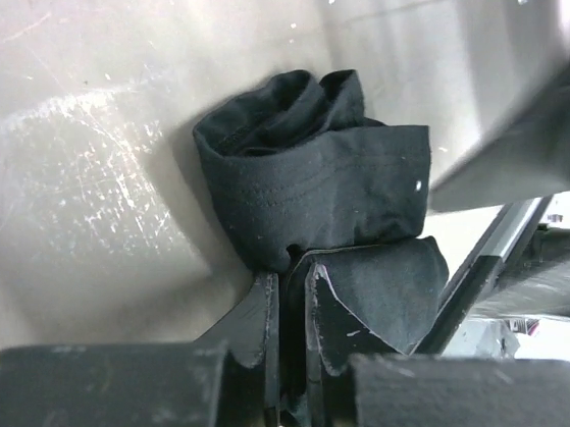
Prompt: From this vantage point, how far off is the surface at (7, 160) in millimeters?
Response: The surface at (7, 160) sits 99 mm from the camera.

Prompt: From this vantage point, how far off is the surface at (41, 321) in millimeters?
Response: The surface at (41, 321) sits 105 mm from the camera.

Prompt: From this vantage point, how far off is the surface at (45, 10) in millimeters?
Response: The surface at (45, 10) sits 103 mm from the camera.

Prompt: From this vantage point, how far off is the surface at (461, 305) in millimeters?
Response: The surface at (461, 305) sits 311 mm from the camera.

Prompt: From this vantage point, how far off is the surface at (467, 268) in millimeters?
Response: The surface at (467, 268) sits 317 mm from the camera.

